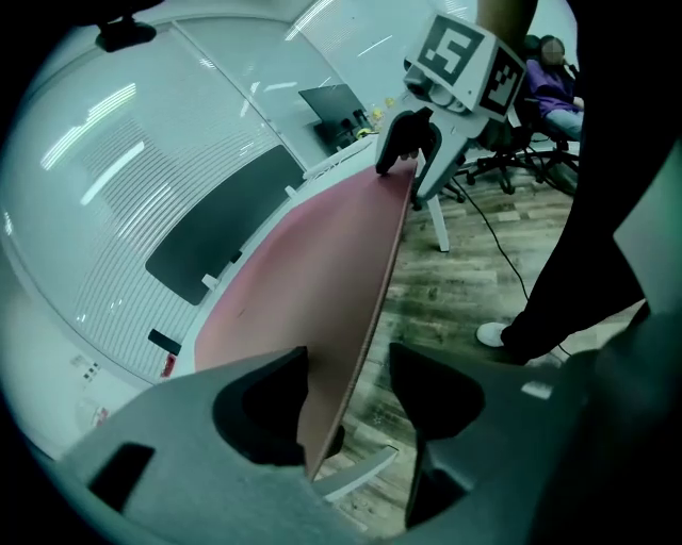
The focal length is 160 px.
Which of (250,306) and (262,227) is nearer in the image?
(250,306)

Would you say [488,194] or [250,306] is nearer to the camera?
[250,306]

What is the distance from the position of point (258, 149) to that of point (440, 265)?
119.0cm

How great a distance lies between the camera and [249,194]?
0.57m

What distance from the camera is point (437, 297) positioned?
2.680 feet

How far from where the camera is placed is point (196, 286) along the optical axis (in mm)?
438

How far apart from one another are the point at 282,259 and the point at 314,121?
122.1 centimetres

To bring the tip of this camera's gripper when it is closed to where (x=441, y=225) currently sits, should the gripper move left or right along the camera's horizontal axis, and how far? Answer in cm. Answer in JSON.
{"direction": "right", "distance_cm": 54.6}

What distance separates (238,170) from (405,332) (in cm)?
109.1

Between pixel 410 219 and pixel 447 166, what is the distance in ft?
4.36

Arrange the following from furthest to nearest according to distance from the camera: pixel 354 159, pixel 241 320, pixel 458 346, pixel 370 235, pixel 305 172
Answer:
pixel 305 172 > pixel 458 346 > pixel 354 159 > pixel 241 320 > pixel 370 235

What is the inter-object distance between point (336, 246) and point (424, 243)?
44.94 inches

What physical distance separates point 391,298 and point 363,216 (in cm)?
91.4

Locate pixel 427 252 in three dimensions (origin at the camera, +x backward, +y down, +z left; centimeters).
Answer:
(-103.4, -10.8, -56.1)

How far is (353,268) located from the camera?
0.11 m

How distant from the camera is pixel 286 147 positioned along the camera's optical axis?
70.5cm

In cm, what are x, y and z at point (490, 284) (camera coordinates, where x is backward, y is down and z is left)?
(-67.3, 8.5, -75.6)

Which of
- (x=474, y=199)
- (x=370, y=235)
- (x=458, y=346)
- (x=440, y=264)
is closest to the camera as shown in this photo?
(x=370, y=235)

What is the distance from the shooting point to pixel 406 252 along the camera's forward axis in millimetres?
1136

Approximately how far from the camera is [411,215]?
1.36 metres

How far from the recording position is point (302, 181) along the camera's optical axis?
30.00 inches

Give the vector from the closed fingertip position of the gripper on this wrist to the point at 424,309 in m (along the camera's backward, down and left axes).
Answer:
(-0.708, 0.170, -0.423)

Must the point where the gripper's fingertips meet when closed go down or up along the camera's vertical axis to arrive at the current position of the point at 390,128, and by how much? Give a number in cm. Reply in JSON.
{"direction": "up", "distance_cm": 22.5}

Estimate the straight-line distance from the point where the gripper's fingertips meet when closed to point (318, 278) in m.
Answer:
0.06

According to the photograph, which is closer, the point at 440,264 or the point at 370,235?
the point at 370,235

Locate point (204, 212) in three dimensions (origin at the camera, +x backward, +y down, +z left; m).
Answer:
(-0.448, -0.201, 0.506)

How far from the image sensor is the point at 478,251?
0.81 metres
